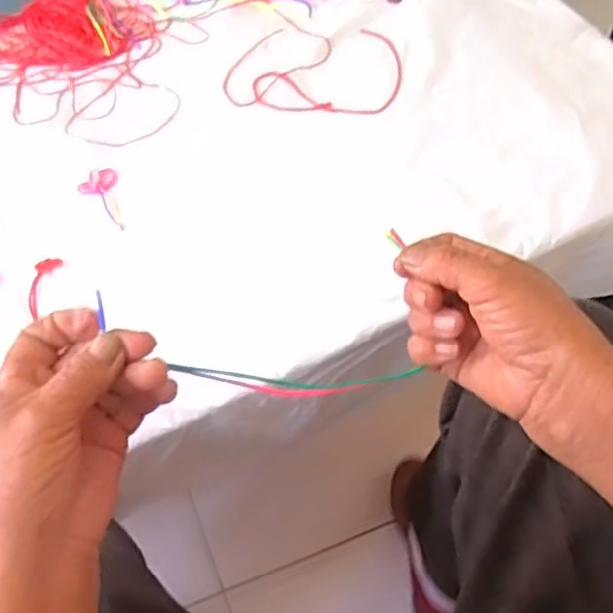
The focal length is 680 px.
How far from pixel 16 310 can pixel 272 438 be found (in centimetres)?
26.2

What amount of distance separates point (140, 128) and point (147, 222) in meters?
0.12

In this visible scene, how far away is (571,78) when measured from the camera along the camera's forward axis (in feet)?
2.49

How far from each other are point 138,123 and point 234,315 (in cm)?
25.9

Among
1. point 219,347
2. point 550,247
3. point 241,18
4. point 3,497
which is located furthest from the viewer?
point 241,18

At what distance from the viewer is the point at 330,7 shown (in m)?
0.84

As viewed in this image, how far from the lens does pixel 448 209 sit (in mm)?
676

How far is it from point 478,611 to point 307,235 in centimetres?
37.1

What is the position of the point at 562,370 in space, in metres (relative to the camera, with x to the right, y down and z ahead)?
(0.124, 0.032, 0.332)

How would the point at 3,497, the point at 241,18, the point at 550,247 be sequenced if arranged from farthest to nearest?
the point at 241,18 → the point at 550,247 → the point at 3,497

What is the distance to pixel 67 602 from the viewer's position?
295mm

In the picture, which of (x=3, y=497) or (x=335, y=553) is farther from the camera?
(x=335, y=553)

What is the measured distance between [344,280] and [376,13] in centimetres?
38.1

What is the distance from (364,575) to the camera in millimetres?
890

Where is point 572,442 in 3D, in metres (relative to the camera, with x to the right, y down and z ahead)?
(0.132, 0.068, 0.337)

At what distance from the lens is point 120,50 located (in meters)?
0.81

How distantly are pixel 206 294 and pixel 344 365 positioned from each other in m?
0.14

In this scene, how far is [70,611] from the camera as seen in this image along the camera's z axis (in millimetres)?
296

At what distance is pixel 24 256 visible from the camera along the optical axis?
65.1cm

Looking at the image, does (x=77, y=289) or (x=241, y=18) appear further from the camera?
(x=241, y=18)

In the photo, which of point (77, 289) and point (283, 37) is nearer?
point (77, 289)

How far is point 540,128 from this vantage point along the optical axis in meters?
0.72

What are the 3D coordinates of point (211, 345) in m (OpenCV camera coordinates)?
(-0.083, 0.035, 0.589)
